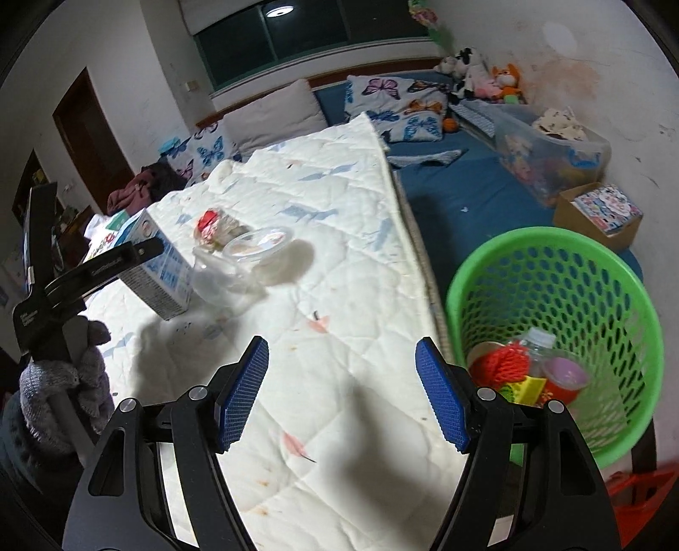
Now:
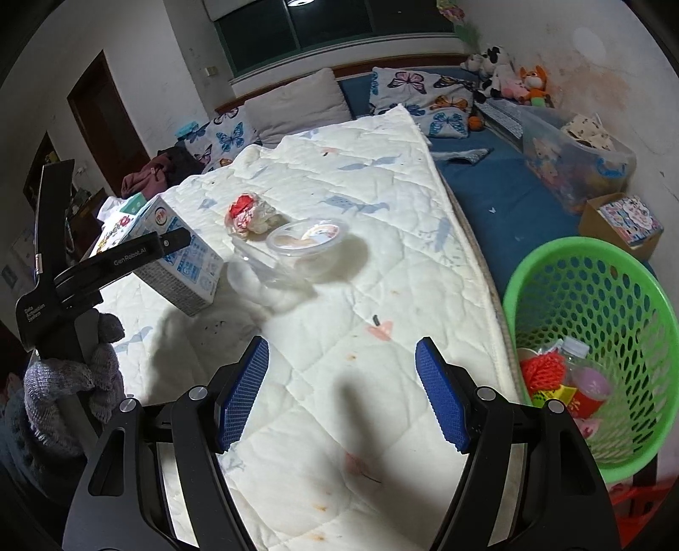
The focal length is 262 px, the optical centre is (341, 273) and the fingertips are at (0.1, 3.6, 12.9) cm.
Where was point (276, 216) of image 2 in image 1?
[240, 227]
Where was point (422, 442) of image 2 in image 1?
[351, 423]
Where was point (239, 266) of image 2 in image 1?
[200, 274]
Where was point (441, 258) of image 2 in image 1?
[380, 256]
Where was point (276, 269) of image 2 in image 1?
[234, 275]
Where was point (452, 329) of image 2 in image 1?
[384, 320]
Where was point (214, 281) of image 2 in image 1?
[189, 290]
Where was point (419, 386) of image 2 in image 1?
[349, 373]
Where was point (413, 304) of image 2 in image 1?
[348, 299]
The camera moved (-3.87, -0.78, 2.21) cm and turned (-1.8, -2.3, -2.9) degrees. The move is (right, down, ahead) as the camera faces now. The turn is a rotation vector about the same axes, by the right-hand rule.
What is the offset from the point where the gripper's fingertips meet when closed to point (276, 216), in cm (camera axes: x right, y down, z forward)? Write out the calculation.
Same point in image 1: (240, 227)
Lens distortion: too large to triangulate
Estimated depth ≈ 29.7 cm
Right of the camera ≈ -7.6 cm
Down from the camera ≈ -6.7 cm
Offset = (right, down, depth) − fingertips = (-7.6, -6.7, 29.7) − (0.1, 3.6, 12.9) = (-7.7, -10.3, 16.8) cm
Would closing now pinch that exact spot? no
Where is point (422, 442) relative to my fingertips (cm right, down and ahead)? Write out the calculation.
Same point in image 1: (351, 423)
Lens distortion: too large to triangulate
Estimated depth ≈ 12.1 cm
Right of the camera ≈ 4.6 cm
Down from the camera ≈ 9.6 cm
Offset = (right, down, depth) − fingertips = (4.6, 9.6, 12.1) − (0.1, 3.6, 12.9) = (4.5, 6.0, -0.8) cm
Would closing now pinch that exact spot? no
